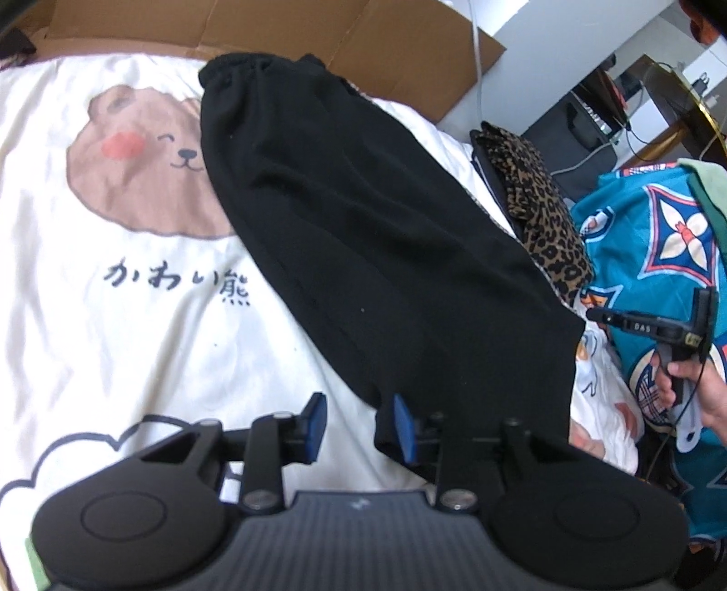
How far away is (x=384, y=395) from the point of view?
205 mm

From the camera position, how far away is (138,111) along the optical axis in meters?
0.205

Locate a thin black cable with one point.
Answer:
[692,396]

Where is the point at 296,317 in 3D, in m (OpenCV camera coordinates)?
(-0.040, -0.002, 0.209)

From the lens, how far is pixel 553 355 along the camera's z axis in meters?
0.347

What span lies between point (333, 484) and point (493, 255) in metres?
0.303

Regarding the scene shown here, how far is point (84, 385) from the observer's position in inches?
4.80

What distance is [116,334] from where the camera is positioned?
143 mm

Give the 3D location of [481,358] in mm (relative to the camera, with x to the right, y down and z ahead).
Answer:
(105, 33, 278)

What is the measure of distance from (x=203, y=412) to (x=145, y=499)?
11.4cm

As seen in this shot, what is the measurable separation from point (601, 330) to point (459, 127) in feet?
1.551

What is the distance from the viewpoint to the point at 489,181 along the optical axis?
18.49 inches

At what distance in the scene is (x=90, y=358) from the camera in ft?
0.424

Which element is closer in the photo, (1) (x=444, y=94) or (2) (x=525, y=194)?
(2) (x=525, y=194)

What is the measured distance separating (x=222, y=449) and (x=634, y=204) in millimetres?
685

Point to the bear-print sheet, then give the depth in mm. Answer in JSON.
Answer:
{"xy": [114, 318], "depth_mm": 146}

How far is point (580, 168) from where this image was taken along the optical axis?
2.568 ft

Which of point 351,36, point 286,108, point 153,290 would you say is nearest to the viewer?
point 153,290

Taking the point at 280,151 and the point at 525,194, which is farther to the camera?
the point at 525,194
